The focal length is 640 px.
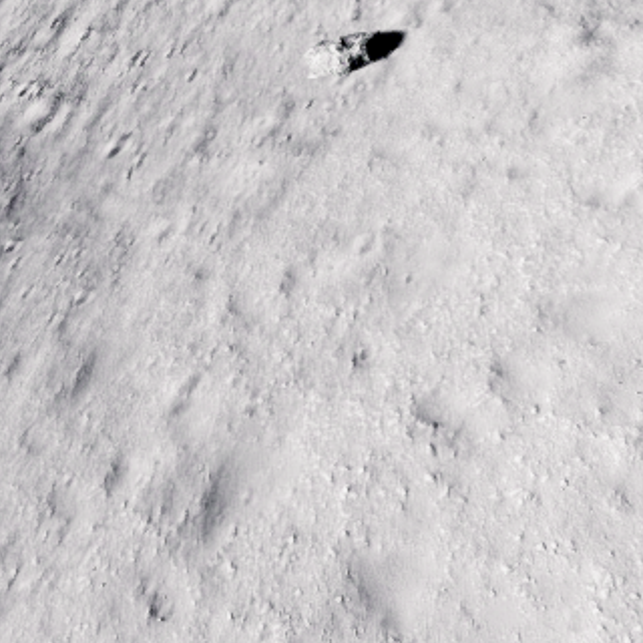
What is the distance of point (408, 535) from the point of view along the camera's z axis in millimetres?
7757

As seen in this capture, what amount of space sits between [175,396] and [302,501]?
3.12 metres

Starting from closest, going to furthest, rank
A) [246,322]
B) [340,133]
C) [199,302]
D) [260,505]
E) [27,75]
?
[260,505], [246,322], [199,302], [340,133], [27,75]

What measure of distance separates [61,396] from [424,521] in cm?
712

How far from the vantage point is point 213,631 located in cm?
802

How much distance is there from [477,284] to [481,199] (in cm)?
182

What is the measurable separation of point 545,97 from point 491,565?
820 cm

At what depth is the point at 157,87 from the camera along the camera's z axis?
671 inches

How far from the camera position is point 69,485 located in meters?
10.3

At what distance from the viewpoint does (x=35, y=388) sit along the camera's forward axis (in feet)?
39.7

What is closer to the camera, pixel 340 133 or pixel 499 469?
pixel 499 469

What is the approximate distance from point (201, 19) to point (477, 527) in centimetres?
1642

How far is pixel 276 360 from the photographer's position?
33.5 feet

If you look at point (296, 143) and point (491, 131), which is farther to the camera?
point (296, 143)

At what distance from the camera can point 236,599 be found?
321 inches

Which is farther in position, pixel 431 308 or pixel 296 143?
pixel 296 143

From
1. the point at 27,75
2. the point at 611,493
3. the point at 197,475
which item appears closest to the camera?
the point at 611,493

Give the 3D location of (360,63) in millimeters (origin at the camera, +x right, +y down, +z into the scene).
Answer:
(892, -5939, 14198)

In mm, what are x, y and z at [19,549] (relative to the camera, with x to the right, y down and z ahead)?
(-4572, 3386, 9985)

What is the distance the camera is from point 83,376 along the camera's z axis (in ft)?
38.6

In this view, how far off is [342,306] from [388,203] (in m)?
2.29

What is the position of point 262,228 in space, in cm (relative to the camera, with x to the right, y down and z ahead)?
(-115, -185, 1227)

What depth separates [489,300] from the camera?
928cm
